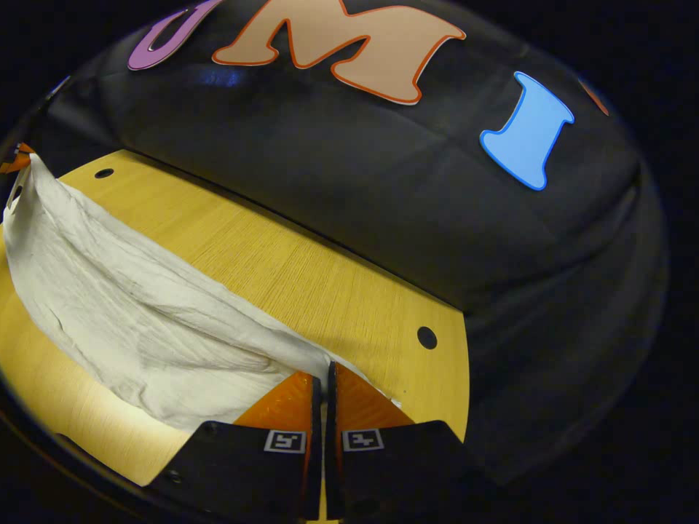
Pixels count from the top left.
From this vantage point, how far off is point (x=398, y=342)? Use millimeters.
About 382 millimeters.
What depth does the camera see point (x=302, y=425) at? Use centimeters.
About 7 centimeters.
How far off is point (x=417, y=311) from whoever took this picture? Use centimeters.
About 47 centimeters.
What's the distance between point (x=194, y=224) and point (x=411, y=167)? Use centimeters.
About 38 centimeters.
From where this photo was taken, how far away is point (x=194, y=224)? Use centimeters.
About 34 centimeters.
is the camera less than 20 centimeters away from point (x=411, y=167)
No.
